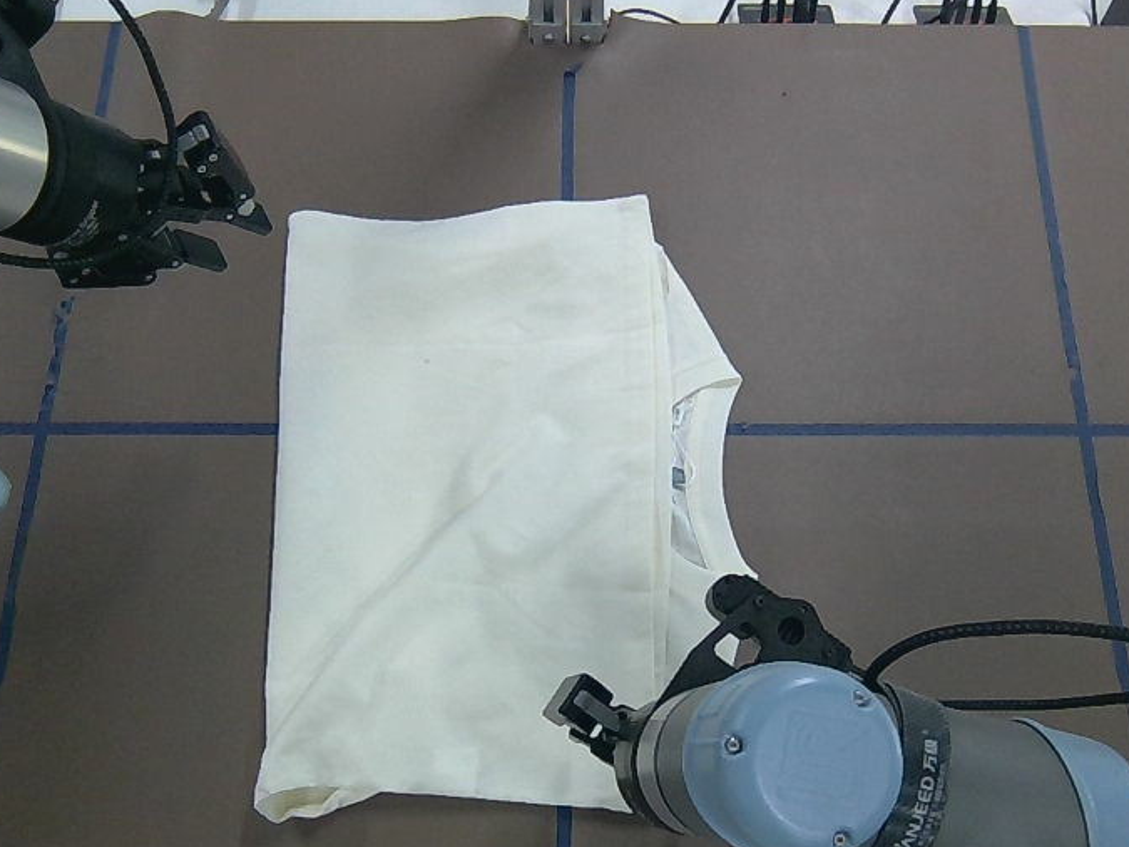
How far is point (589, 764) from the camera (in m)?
0.805
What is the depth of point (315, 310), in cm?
91.4
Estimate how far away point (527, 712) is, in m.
0.799
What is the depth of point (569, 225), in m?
0.946
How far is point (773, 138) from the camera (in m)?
0.999
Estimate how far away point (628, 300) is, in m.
0.932
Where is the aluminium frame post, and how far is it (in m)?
(564, 5), 0.991 m
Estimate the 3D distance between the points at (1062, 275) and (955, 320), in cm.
10.1
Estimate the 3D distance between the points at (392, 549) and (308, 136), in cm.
39.2
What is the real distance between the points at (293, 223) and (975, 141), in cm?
58.0
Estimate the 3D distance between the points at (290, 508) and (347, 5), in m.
0.627
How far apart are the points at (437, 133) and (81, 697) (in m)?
0.545
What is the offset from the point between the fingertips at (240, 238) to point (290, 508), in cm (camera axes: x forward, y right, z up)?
9.5, 0.8, -17.0
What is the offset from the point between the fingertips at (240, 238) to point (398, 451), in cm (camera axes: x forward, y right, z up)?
12.4, 8.3, -12.6
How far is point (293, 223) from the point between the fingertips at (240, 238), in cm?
20.4
